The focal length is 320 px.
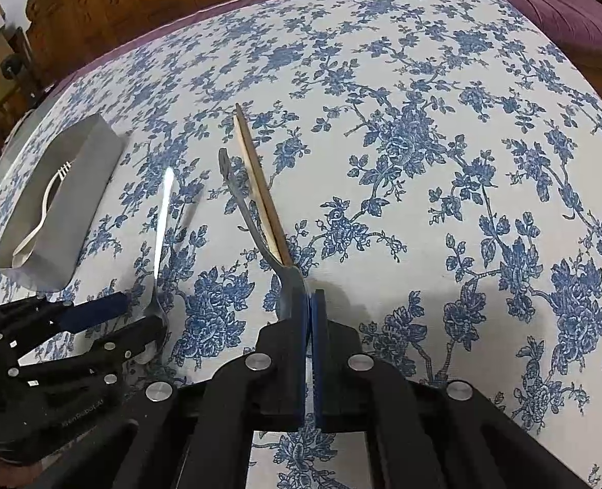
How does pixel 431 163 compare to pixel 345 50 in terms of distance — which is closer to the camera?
pixel 431 163

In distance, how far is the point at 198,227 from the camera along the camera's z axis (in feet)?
0.770

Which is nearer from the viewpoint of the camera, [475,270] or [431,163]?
[475,270]

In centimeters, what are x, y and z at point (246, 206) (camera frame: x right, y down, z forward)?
(-3.8, -2.6, 21.7)

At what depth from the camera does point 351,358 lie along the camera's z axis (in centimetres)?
8.3

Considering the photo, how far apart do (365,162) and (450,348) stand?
0.464 feet

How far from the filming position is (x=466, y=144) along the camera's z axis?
206mm

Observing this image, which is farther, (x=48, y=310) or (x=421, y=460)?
(x=48, y=310)

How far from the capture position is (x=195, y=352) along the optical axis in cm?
18.6

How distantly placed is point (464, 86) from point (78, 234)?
40.3 cm

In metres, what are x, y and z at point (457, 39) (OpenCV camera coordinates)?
(0.184, -0.237, 0.279)

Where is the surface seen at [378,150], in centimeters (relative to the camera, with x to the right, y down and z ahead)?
(5.8, -7.0, 22.5)

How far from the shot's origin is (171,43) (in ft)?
1.658

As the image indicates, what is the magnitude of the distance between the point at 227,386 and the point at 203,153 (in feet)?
0.826

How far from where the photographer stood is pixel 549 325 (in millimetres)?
134

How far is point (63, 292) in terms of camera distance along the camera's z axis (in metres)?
0.246

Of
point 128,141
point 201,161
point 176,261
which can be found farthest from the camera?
point 128,141

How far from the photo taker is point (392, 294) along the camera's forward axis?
0.566 ft

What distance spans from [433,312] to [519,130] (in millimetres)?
171

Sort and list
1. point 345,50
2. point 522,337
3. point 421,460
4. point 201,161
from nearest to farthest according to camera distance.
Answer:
point 421,460 → point 522,337 → point 201,161 → point 345,50

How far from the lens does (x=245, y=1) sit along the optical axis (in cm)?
86.0

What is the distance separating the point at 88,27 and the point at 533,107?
184.6 cm

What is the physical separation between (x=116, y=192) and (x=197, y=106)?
13.6cm
